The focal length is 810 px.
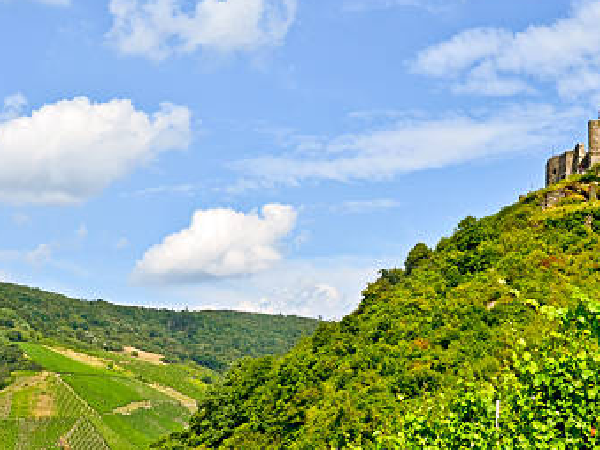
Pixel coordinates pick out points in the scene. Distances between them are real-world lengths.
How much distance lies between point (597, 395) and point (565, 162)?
63.8 metres

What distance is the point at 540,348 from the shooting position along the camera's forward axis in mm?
13854

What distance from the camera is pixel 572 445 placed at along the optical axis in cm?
1178

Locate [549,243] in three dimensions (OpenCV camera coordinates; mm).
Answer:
(17552, 1298, 55383)

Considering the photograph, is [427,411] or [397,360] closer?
[427,411]

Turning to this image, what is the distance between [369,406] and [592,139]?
107ft

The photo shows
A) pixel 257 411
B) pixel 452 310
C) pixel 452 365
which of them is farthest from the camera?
pixel 257 411

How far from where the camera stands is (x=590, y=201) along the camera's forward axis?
5972cm

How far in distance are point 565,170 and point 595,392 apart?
63.6 m

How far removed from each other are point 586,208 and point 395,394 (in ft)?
75.3

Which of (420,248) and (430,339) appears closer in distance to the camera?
(430,339)

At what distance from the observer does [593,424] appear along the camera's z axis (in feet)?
40.1

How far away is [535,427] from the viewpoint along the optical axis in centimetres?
1212

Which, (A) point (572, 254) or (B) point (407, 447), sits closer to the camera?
(B) point (407, 447)

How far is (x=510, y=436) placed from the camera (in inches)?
568

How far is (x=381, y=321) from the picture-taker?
5771 centimetres

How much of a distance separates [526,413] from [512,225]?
50.9 metres

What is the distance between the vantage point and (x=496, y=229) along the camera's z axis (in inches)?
2504

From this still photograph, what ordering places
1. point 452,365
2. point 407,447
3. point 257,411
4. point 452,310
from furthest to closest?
point 257,411
point 452,310
point 452,365
point 407,447

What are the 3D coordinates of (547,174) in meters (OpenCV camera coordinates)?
(23.74, -4.87, 75.64)

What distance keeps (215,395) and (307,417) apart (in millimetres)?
20843

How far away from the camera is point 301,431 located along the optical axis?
52995mm

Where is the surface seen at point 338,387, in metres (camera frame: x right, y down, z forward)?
(2.60, 10.81, 53.62)
